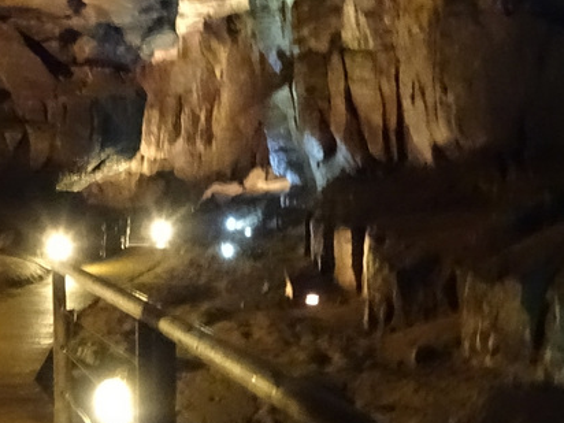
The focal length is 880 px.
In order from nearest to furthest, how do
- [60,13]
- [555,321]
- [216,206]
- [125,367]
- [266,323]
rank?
[125,367], [555,321], [266,323], [60,13], [216,206]

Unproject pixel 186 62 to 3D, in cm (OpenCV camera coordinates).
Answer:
(-245, -381, 2237)

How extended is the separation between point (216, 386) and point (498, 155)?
148 inches

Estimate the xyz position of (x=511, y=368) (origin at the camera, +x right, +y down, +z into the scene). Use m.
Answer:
(1.78, 1.24, 7.19)

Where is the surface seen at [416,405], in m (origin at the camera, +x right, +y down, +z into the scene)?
(1.04, 1.53, 7.09)

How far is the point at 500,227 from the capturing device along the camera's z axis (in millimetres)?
8242

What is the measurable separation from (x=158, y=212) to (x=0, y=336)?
14.1 metres

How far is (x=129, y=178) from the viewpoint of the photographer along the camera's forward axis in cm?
2467

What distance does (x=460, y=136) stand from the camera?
9633mm

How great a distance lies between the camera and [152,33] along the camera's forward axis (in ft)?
60.7

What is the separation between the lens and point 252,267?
44.0 feet

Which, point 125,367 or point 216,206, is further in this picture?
point 216,206

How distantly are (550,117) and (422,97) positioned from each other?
155 centimetres

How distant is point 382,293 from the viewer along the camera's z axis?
9021mm

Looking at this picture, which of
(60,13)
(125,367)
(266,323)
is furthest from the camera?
(60,13)

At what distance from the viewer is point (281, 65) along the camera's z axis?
54.4 ft

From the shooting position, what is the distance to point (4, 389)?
685 cm

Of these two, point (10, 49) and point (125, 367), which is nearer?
point (125, 367)

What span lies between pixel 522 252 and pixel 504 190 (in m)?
1.53

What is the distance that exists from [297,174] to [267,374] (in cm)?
1845

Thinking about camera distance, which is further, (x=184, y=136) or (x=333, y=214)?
(x=184, y=136)

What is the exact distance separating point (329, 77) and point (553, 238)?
15.9ft

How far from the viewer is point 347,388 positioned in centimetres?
778
